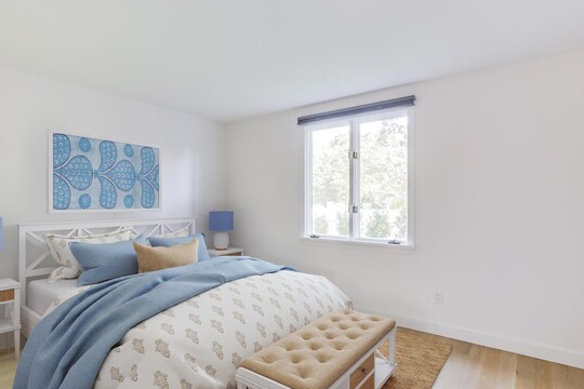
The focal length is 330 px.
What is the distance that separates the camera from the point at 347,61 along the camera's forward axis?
272 cm

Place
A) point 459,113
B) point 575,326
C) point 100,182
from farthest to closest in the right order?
1. point 100,182
2. point 459,113
3. point 575,326

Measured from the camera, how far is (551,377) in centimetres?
224

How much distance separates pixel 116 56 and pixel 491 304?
3.72 meters

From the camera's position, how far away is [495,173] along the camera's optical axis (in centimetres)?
276

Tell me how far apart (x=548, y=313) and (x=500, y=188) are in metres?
1.05

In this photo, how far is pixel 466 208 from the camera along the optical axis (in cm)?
289

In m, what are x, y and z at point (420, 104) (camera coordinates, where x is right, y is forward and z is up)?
(1.24, 3.17, 0.87)

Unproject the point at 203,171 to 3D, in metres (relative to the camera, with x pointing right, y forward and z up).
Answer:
(-1.19, 4.56, 0.31)

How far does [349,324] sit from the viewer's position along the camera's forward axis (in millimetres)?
2090

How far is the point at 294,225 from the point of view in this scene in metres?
4.06

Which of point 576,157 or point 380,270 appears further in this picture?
point 380,270

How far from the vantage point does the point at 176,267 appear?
2660 millimetres

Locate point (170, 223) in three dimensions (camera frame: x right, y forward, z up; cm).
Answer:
(-148, 408, -36)

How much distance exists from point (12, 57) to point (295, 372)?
3226 millimetres

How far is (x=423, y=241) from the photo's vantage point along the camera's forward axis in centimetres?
311

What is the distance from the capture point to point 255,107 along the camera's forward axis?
404 cm

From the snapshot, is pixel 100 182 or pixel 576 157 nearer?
pixel 576 157

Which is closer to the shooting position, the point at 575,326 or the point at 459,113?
the point at 575,326

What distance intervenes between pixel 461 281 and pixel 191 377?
2420mm

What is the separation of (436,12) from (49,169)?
346 cm

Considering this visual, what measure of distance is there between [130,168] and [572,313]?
4.32 meters

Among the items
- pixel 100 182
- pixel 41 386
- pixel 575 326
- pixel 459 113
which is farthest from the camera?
pixel 100 182
